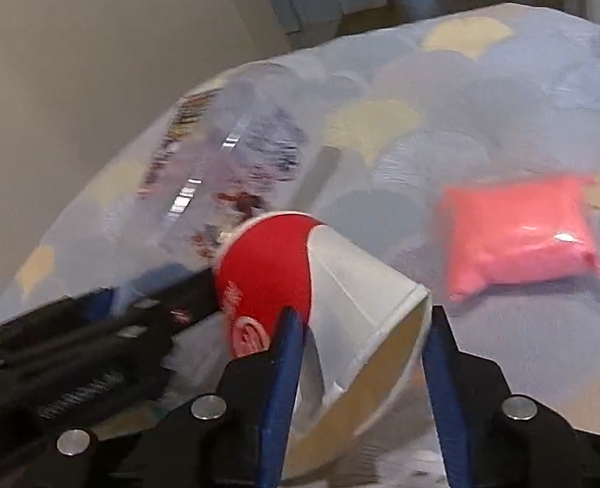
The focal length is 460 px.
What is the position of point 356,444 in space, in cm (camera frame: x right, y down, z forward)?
(1.8, 7.2, 15.2)

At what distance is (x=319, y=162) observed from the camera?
242 mm

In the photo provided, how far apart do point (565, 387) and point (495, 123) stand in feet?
0.44

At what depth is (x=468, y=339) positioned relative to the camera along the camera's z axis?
156mm

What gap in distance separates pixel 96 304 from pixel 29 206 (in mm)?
462

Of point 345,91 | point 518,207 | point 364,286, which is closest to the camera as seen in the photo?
point 364,286

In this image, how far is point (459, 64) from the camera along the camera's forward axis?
239 millimetres

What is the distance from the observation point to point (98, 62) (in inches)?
25.04

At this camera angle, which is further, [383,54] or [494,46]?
[383,54]

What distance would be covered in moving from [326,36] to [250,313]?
7.064ft

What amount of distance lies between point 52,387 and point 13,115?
56.3 centimetres

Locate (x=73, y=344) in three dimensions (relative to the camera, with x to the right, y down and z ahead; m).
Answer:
(-0.065, 0.029, 0.116)

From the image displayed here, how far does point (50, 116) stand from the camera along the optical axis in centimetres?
57.0

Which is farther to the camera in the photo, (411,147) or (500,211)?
(411,147)

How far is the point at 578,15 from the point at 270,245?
1.04 m

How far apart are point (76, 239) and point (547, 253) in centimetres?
30.2

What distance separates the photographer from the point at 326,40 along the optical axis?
201.0 centimetres

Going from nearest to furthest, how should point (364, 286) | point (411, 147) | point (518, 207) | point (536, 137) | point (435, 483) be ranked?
point (364, 286) → point (435, 483) → point (518, 207) → point (536, 137) → point (411, 147)

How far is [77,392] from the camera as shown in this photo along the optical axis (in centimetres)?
10.9

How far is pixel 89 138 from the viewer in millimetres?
637

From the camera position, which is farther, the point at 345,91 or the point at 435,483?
the point at 345,91

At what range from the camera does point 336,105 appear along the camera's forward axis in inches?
10.42

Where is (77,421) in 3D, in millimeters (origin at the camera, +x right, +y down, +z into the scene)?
(-63, 49, 108)
